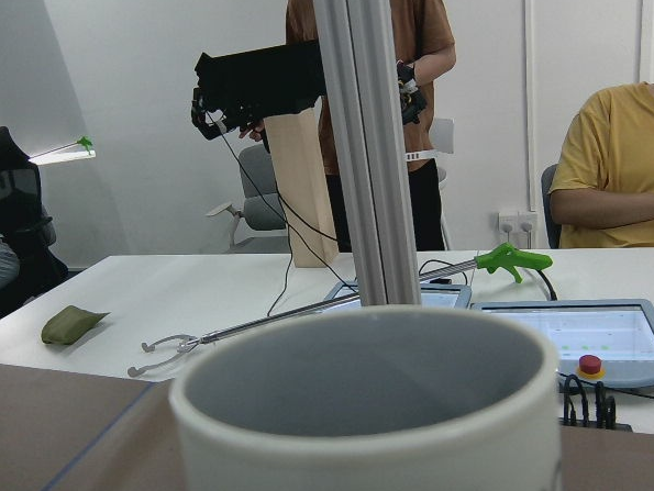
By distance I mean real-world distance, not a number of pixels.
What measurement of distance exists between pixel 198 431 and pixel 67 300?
1484 mm

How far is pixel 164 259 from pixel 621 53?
1908 mm

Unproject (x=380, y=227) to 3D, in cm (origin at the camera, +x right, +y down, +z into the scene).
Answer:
(5.4, -1.8, 50.7)

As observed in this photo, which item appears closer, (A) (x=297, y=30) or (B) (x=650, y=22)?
(A) (x=297, y=30)

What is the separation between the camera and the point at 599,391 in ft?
2.049

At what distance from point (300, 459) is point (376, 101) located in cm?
40.9

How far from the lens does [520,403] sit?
9.7 cm

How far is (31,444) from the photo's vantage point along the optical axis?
2.293ft

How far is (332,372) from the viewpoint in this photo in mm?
152

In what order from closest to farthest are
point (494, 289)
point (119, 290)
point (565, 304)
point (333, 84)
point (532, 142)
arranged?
point (333, 84) → point (565, 304) → point (494, 289) → point (119, 290) → point (532, 142)

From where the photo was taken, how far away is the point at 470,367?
0.460ft

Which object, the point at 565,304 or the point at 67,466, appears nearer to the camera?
the point at 67,466

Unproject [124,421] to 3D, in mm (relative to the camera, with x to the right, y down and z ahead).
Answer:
(-279, 242, 708)

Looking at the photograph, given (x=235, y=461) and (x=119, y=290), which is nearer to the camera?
(x=235, y=461)

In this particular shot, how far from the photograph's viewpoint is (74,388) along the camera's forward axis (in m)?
0.810

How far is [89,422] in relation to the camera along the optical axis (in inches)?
28.39

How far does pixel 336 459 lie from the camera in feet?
0.288

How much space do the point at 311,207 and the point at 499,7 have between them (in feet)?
4.605

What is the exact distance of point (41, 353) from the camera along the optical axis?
115.0cm

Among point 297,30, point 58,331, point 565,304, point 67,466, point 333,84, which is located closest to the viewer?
point 333,84

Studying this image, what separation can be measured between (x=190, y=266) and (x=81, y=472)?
34.88 inches

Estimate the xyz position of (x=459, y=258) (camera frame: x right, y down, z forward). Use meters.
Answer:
(0.310, 0.031, 1.179)

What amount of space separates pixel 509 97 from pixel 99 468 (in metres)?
2.103
